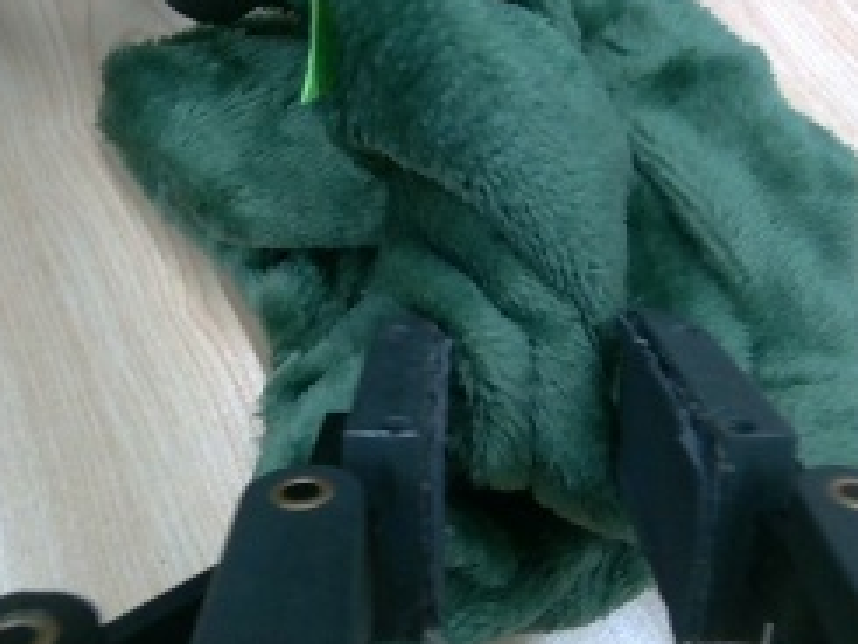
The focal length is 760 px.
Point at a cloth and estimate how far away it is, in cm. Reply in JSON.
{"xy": [548, 169], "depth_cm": 9.1}
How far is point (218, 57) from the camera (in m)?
0.158
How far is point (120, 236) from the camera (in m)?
0.171
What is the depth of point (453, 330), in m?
0.095
